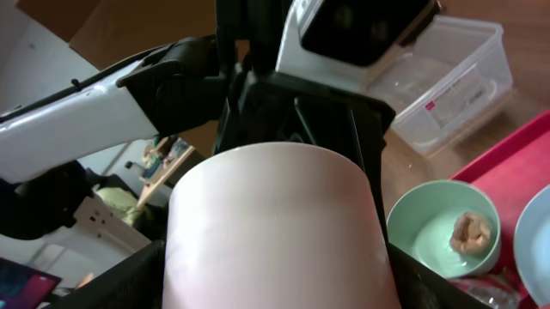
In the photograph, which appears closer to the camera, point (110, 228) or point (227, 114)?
point (227, 114)

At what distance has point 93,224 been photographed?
349 millimetres

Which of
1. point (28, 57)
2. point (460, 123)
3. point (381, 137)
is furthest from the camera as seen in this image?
point (28, 57)

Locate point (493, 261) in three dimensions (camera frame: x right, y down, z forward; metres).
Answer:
(0.219, 0.107, 0.273)

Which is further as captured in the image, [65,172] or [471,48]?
[471,48]

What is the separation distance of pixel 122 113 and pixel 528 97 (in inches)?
19.30

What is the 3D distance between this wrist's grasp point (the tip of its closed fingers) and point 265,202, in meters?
0.03

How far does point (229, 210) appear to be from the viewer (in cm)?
7.4

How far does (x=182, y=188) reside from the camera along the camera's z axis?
0.09 metres

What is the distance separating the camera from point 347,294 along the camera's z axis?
2.60 inches

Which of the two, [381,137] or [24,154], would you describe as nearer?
[381,137]

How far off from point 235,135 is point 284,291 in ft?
0.34

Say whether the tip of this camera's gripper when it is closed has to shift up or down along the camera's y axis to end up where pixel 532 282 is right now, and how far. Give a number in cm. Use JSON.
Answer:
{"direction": "down", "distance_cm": 8.3}

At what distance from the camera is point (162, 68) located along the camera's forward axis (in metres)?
0.20

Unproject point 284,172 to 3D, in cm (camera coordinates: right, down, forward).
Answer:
(0.4, 0.5, 7.7)

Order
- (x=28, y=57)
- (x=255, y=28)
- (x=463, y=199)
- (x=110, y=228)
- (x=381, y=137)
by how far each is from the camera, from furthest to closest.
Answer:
(x=28, y=57), (x=110, y=228), (x=463, y=199), (x=255, y=28), (x=381, y=137)

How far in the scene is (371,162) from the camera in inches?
4.83

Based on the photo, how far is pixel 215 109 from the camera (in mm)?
218

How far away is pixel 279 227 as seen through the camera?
7.1cm

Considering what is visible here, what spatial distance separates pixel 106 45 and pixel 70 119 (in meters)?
0.68

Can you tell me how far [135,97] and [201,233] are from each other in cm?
18.3

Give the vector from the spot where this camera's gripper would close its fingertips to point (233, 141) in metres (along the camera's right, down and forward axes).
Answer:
(-0.022, -0.042, 0.064)

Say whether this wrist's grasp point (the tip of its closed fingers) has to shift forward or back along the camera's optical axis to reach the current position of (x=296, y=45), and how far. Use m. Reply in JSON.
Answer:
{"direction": "forward", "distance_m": 0.044}

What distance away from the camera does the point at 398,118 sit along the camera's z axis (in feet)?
1.25

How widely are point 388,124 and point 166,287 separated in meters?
0.14

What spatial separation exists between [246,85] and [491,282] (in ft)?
0.96

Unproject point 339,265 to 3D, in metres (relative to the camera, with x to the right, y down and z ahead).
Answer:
(0.017, 0.028, 0.069)
